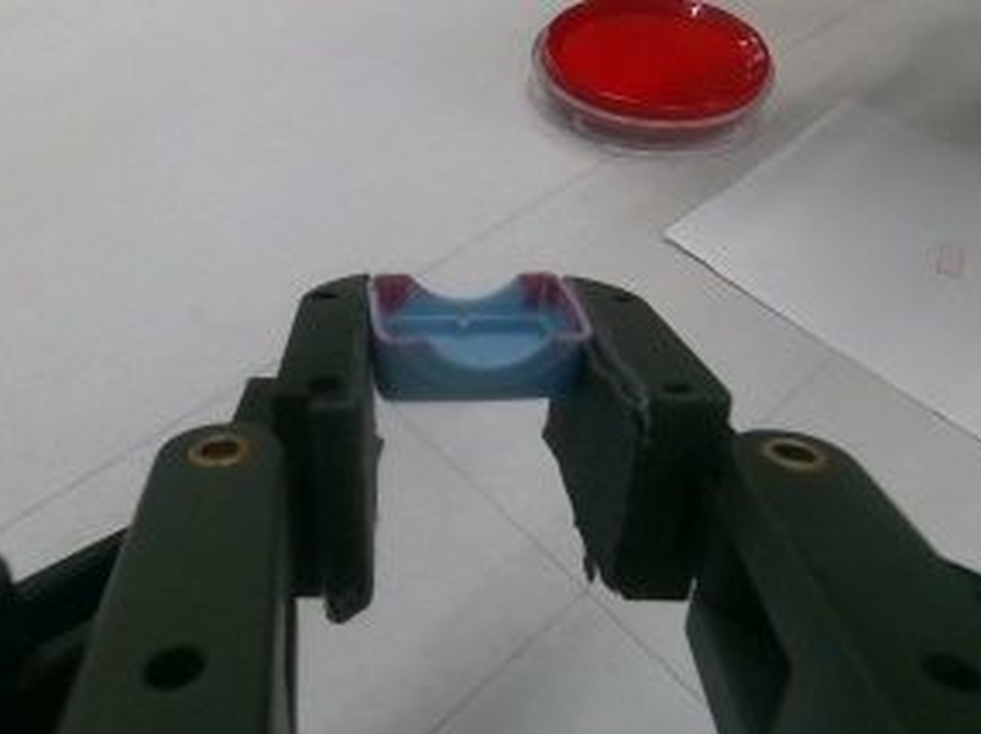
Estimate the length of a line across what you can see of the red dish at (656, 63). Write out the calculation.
True size ≈ 7.5 cm
Opposite edges: (540, 70), (770, 70)
Size in the image = 770 - 540 = 230 px
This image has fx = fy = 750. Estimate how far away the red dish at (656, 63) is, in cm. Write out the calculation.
Distance from the camera = focal length × true size / size in the image = 750 × 7.5 / 230 = 24.5 cm
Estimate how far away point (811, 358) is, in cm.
18.5
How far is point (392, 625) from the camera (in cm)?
14.5
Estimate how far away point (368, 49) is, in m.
0.277
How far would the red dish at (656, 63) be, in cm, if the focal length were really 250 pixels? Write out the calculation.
Distance from the camera = focal length × true size / size in the image = 250 × 7.5 / 230 = 8.2 cm
